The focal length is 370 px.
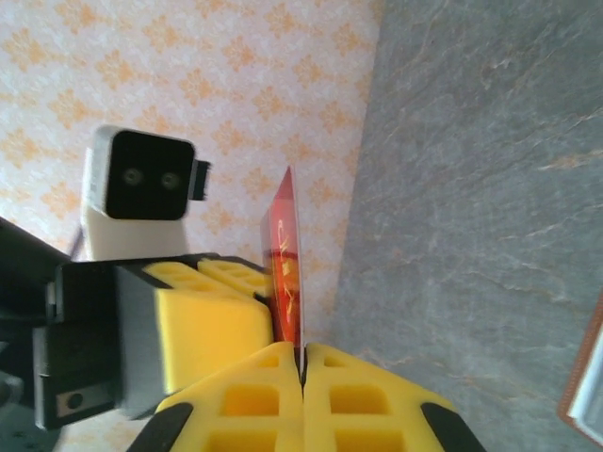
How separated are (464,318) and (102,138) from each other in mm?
339

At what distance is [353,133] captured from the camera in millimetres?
684

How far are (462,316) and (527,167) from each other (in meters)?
0.152

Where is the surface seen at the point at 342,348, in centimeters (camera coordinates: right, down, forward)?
(6.2, 21.0, 61.2)

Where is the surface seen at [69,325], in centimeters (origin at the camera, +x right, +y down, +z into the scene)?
(-9.6, 4.2, 14.8)

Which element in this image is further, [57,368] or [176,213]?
[176,213]

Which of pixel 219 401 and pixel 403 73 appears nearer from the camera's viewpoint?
pixel 219 401

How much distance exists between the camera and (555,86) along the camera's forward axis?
0.955 ft

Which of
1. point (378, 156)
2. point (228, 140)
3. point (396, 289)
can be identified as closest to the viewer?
point (396, 289)

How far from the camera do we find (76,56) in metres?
0.552

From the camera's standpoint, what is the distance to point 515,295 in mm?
305

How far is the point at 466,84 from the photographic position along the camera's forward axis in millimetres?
391

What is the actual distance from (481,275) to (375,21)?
523 millimetres

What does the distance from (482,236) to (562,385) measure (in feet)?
0.443

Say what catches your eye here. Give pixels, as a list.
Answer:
- red card (285, 254)

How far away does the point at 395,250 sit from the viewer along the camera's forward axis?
1.608 ft

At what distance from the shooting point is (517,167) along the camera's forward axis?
0.317 meters

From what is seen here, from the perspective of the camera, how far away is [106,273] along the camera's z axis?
0.159m
